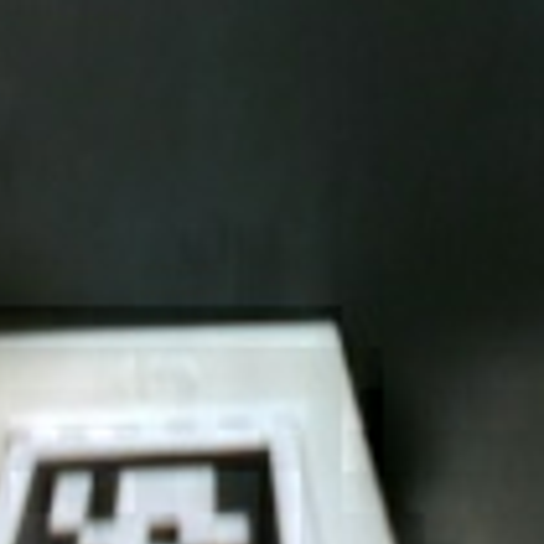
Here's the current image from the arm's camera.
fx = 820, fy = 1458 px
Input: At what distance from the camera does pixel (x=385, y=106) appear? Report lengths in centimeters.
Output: 8.4 centimeters.
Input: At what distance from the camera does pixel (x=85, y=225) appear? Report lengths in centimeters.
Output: Close to 8.5 centimeters.
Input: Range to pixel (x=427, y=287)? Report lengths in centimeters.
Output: Estimated at 8.8 centimeters.
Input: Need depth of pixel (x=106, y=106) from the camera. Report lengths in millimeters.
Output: I'd say 82 millimeters.
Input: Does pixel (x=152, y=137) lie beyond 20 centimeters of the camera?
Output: no
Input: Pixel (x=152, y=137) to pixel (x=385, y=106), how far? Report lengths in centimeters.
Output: That's roughly 2.4 centimeters.
